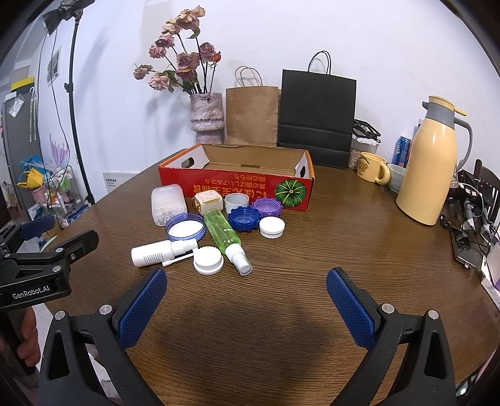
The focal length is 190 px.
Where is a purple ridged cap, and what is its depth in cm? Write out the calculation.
Position in the image: (267, 207)
Edge pixels: (255, 209), (282, 206)
Span in pixels = √((282 - 255)² + (209 - 206)²) = 27 px
True span ≈ 4.9 cm
Depth = focal length · true span / span in pixels = 190 · 4.9 / 27 = 34.5 cm
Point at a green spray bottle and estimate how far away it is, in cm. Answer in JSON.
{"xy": [225, 234], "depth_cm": 26.1}
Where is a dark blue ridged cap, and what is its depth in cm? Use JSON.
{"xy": [244, 218], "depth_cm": 32.5}
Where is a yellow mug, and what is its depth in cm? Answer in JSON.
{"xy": [373, 166], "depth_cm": 49.2}
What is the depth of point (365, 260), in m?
0.249
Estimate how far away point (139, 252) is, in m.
0.229
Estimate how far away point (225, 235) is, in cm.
26.1
